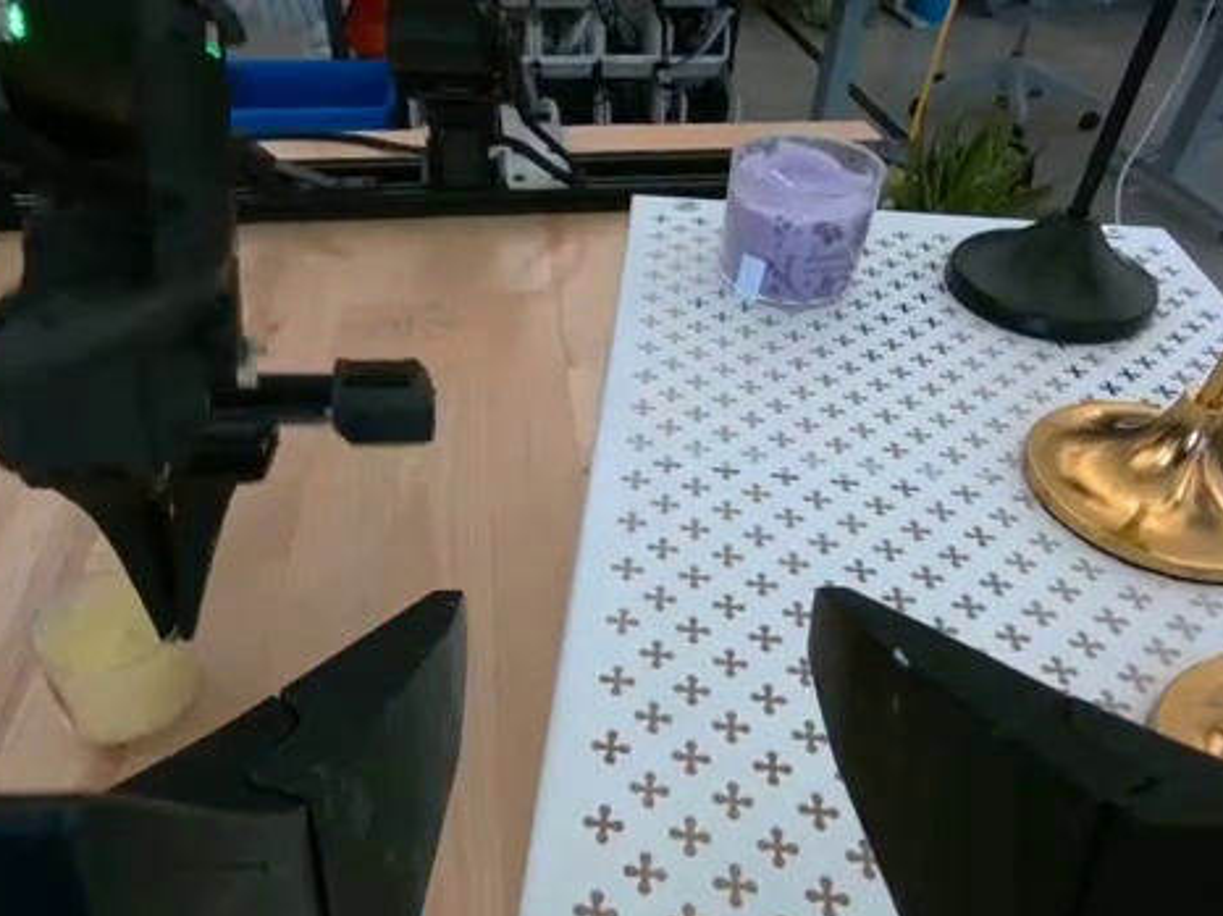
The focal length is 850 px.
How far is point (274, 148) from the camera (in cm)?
73.5
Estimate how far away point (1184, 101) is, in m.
2.51
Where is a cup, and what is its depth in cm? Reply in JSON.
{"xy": [122, 670], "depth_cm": 29.9}
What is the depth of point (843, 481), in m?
0.23
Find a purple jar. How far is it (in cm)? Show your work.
Pixel: (804, 185)
Endpoints: (788, 302), (812, 136)
Apparent span = sqrt((812 - 788)^2 + (302 - 136)^2) = 168 px
Real span: about 5.9 cm
Distance = focal length * real span / apparent span = 850 * 5.9 / 168 = 29.9 cm
